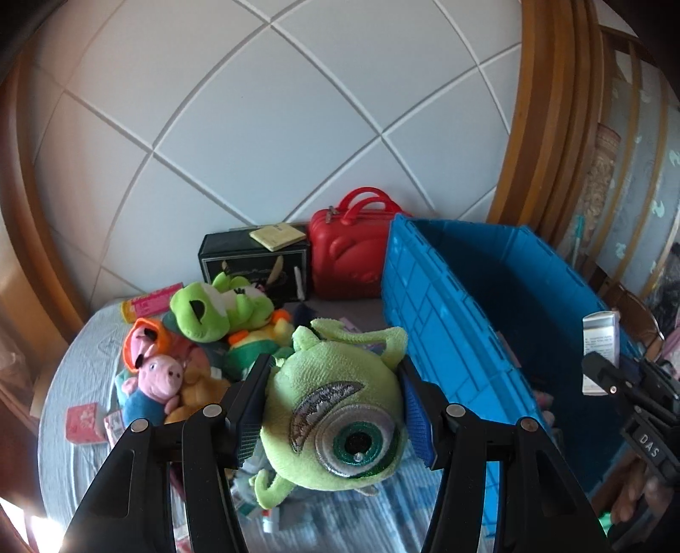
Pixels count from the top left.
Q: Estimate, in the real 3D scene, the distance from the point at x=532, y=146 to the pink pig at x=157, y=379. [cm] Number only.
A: 114.6
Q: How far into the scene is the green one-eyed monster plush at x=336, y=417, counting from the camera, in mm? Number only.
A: 83
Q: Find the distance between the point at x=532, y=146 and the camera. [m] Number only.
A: 0.576
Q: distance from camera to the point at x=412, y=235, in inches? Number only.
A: 18.0
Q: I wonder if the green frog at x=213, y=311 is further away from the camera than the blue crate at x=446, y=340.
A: Yes
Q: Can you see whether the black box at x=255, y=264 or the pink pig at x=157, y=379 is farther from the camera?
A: black box
